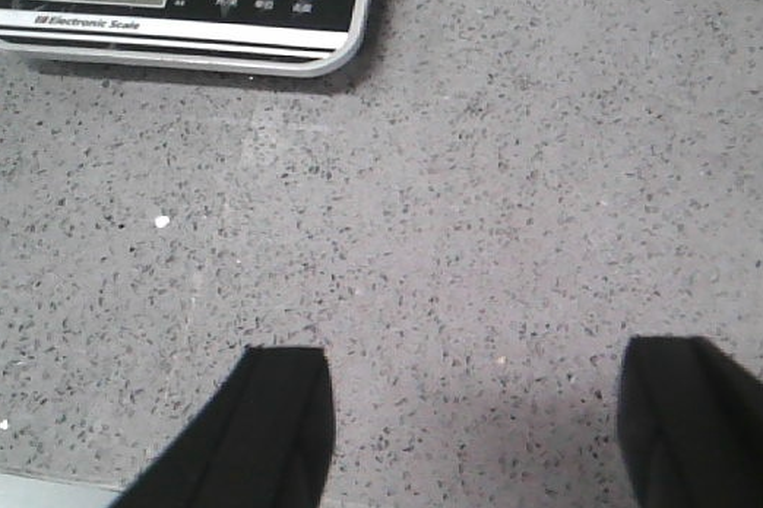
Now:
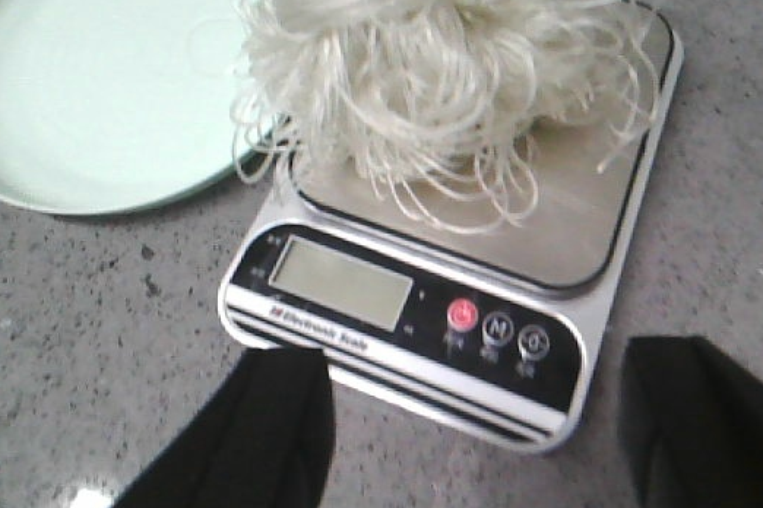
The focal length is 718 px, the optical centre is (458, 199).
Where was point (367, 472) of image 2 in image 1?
[171, 147]
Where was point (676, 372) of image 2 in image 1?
on the gripper
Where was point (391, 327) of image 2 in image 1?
[161, 5]
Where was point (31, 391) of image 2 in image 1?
out of view
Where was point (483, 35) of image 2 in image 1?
out of view
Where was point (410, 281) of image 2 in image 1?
out of view
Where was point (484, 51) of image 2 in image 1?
out of view
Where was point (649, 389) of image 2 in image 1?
on the gripper
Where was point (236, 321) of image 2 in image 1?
[1, 37]
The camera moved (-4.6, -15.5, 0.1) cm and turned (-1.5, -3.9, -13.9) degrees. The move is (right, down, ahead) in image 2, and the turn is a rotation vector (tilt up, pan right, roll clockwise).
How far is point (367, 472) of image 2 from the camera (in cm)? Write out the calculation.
Same point in image 1: (171, 147)
Lens distortion: small
Without the rotation = (171, 147) rotated by (1.5, 3.9, 13.9) degrees = (247, 69)
Shift in y = 69 − 472 = -403 px
Pixels from centre = 69 − 199 = -130 px
Depth = (focal length × move down − pixels from centre × move ahead) / shift = (718 × (-15.5) − (-130) × 0.1) / (-403) = (-11129 − (-13)) / (-403) = -11116 / (-403) = 27.6 cm
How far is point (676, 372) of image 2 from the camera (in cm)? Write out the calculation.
Same point in image 1: it moves with the camera, so can't triangulate
Depth by eye ≈ 9.9 cm
